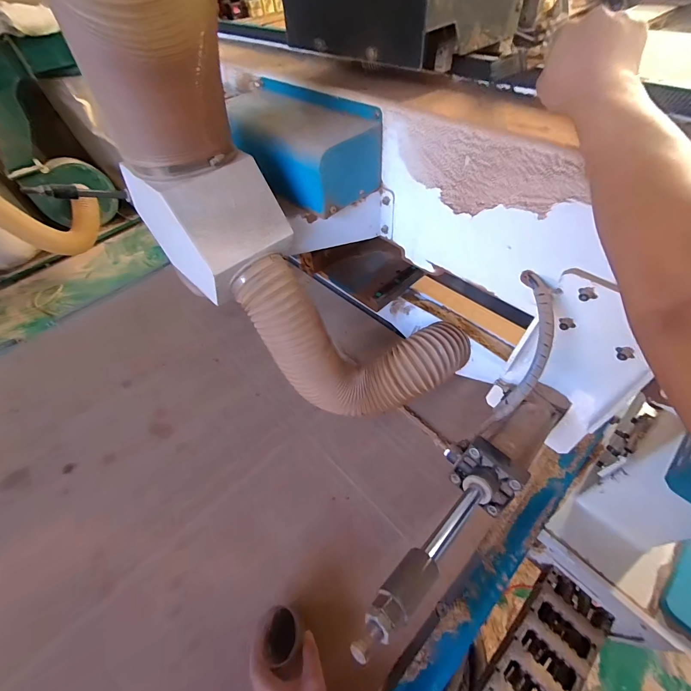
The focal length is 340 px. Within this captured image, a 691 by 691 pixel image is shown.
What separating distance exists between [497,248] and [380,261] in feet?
1.138

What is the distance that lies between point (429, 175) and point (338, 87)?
0.256 m

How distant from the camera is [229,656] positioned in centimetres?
55.6

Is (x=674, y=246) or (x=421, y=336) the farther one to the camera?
(x=421, y=336)

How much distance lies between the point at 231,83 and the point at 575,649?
147.5 centimetres

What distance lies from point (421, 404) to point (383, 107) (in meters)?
0.585

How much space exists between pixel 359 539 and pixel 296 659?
0.195 metres

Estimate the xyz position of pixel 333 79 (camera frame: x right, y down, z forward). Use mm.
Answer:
(-23, -498, 634)

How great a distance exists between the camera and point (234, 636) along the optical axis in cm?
55.8

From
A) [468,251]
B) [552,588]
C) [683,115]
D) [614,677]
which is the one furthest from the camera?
[614,677]

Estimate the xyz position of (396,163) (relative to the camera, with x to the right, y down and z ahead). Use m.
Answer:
(0.086, -0.310, 0.576)

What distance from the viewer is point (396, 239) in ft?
2.252

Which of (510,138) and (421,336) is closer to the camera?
(510,138)

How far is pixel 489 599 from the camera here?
66.6 centimetres

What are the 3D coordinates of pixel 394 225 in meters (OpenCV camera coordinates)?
(0.096, -0.235, 0.664)

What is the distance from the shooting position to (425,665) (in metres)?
0.631

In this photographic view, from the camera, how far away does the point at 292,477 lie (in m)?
0.713

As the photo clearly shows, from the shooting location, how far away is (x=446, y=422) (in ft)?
2.456

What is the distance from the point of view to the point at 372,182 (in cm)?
61.1

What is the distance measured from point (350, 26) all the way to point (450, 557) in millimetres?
946

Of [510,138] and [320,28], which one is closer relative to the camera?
[510,138]

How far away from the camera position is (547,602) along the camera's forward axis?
2.473ft

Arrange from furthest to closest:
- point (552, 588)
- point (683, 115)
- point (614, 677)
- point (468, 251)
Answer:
1. point (614, 677)
2. point (552, 588)
3. point (468, 251)
4. point (683, 115)
